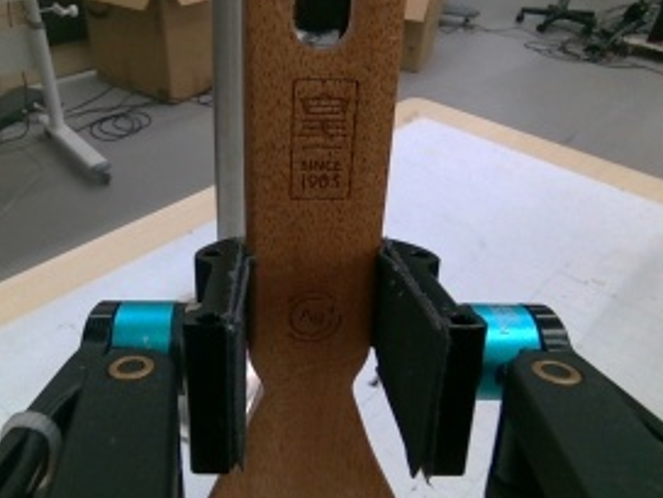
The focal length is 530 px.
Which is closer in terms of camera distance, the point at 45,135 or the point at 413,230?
the point at 413,230

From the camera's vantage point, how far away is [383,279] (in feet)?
0.32

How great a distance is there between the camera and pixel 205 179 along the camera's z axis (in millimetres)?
1779

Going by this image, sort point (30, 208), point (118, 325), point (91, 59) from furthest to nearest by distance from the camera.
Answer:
point (91, 59), point (30, 208), point (118, 325)

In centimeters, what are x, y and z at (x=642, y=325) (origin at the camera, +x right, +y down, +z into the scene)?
(24.3, 6.1, 45.1)

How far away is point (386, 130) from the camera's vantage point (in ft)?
0.30

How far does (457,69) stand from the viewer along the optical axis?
9.726 feet

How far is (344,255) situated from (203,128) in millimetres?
2119

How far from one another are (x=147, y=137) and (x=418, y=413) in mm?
2092

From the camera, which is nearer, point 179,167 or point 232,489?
point 232,489

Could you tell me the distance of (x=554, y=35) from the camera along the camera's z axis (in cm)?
360.4

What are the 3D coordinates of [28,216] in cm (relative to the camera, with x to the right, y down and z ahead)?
(-92.9, -10.2, 151.3)

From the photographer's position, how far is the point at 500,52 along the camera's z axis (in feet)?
10.65

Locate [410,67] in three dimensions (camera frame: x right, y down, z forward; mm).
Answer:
(398, -940, 2830)

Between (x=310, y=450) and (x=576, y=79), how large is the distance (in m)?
3.27

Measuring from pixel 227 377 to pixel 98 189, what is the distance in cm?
177.6

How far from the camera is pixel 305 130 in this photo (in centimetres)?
9.0

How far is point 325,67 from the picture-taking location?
8.8 centimetres

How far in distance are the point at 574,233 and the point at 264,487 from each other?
516 mm

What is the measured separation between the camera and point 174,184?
1740mm

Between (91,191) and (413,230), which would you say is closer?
(413,230)

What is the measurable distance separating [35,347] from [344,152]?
1.160ft

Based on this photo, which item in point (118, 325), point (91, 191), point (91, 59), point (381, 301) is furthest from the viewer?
point (91, 59)
